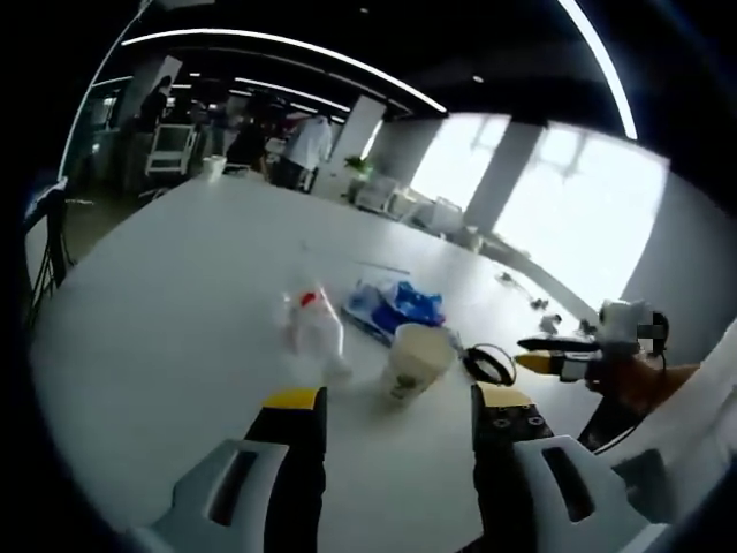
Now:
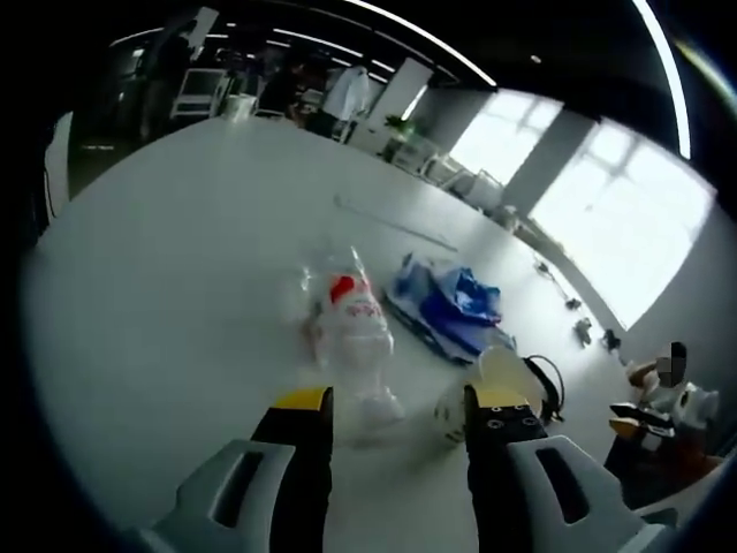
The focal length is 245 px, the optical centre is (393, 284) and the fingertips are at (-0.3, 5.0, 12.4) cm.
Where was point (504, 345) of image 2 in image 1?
[449, 337]
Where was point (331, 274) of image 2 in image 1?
[300, 293]
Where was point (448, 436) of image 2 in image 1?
[392, 393]
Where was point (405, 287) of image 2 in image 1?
[358, 302]
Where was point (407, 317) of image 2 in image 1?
[359, 321]
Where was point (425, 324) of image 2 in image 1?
[374, 325]
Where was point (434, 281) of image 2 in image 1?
[382, 296]
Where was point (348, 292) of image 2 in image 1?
[310, 302]
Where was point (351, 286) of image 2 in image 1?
[313, 299]
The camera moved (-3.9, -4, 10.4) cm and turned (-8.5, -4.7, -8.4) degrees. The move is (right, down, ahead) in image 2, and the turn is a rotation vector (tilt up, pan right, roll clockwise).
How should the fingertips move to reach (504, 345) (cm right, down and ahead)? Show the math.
Same point in image 1: (449, 337)
Lens distortion: too large to triangulate
Estimated depth ≈ 32.4 cm
Right of the camera ≈ 16.3 cm
Down from the camera ≈ 8.8 cm
From the fingertips = (right, down, depth) - fingertips = (16.3, 8.8, 32.4) - (-0.3, 5.0, 12.4) = (16.6, 3.8, 20.0) cm
Is that point where the fingertips would close? no
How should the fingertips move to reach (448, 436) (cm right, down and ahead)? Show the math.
Same point in image 1: (392, 393)
Lens distortion: too large to triangulate
Estimated depth ≈ 16.8 cm
Right of the camera ≈ 4.5 cm
Down from the camera ≈ 12.3 cm
From the fingertips = (right, down, depth) - fingertips = (4.5, 12.3, 16.8) - (-0.3, 5.0, 12.4) = (4.8, 7.3, 4.4) cm
Is that point where the fingertips would close? no
